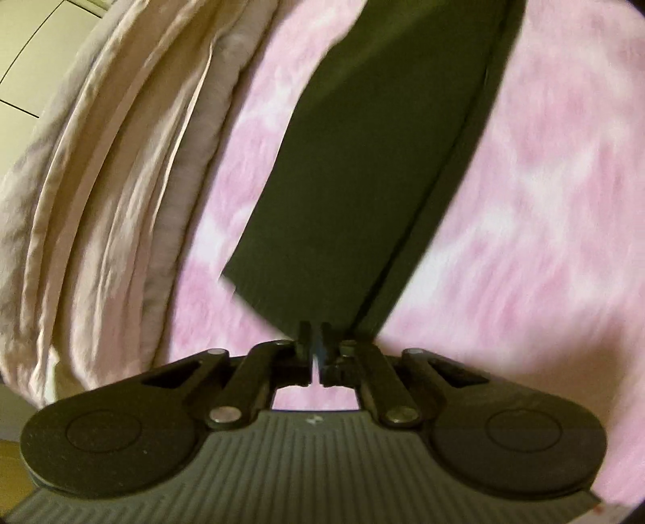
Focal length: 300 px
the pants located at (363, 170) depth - 21.9 cm
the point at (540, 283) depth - 14.0 cm
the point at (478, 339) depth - 15.5 cm
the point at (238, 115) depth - 38.3 cm
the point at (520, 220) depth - 15.4 cm
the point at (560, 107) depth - 14.3 cm
